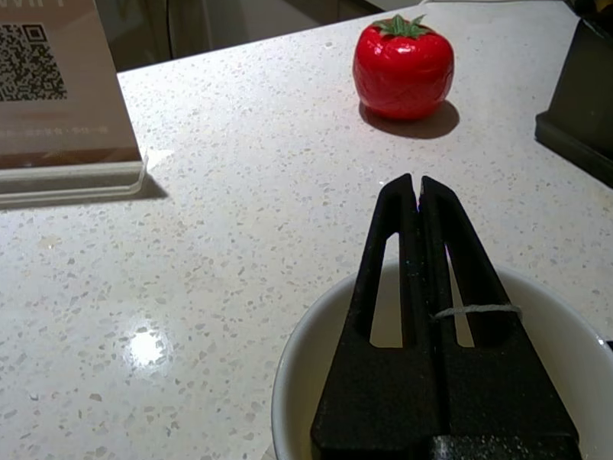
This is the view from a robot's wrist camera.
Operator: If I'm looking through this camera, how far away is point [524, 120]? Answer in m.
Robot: 0.383
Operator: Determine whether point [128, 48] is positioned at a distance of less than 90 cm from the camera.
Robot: no
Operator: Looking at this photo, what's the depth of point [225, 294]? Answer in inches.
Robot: 10.5
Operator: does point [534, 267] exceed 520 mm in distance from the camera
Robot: no
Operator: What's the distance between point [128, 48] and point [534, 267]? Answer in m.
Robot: 1.572
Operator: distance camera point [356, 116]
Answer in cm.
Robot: 38.9
